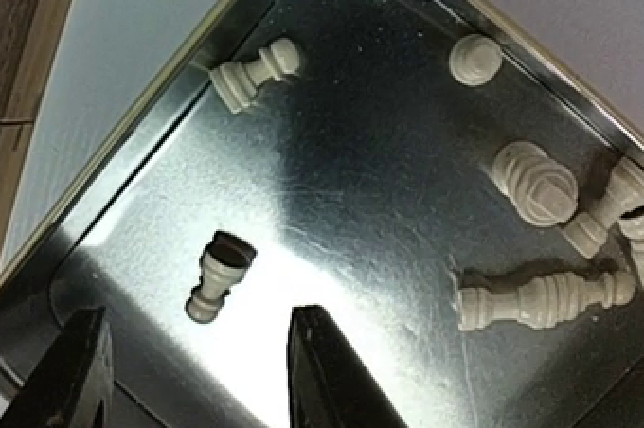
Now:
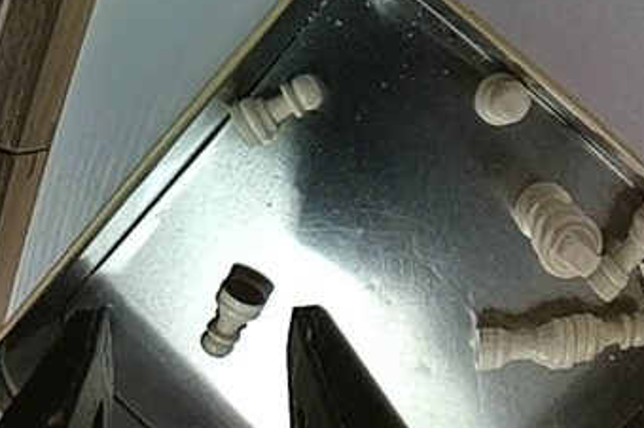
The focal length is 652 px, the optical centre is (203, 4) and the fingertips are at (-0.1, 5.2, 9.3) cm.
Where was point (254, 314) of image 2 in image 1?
[238, 277]
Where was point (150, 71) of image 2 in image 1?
[132, 42]
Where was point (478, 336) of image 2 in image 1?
[460, 297]
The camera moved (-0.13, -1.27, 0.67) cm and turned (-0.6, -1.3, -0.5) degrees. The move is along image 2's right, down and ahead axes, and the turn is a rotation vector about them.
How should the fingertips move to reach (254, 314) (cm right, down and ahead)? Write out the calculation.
In image 1: (238, 277)
Lens distortion: too large to triangulate
Depth by eye ≈ 19.6 cm
Right of the camera ≈ 1.7 cm
Down from the camera ≈ 10.1 cm
From the fingertips = (right, down, depth) − fingertips = (1.7, 10.1, 19.6) − (-0.1, 5.2, 9.3) = (1.8, 4.9, 10.3) cm
Is that point where the fingertips would close? no
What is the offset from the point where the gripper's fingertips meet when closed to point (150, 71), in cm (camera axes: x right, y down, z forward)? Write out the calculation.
In image 1: (132, 42)
Lens distortion: small
With the camera's turn undone = (132, 42) rotated by (0.6, 1.3, 0.5) degrees = (147, 35)
Disparity in y = 35 − 71 = -36 px
Pixels from centre = 35 − 4 = 31 px
Depth = (focal length × move down − pixels from centre × move ahead) ÷ disparity = (652 × (-1.27) − 31 × 0.67) ÷ (-36) = (-828.04 − 20.77) ÷ (-36) = -848.81 ÷ (-36) = 23.6 cm
Right of the camera = (x − centre x) × depth ÷ focal length = (150 − 203) × 23.6 ÷ 652 = -1.9 cm
Down from the camera = (y − centre y) × depth ÷ focal length = (71 − 4) × 23.6 ÷ 652 = 2.4 cm
From the fingertips = (right, down, depth) − fingertips = (-1.9, 2.4, 23.6) − (-0.1, 5.2, 9.3) = (-1.8, -2.8, 14.3) cm
Is that point where the fingertips would close? no
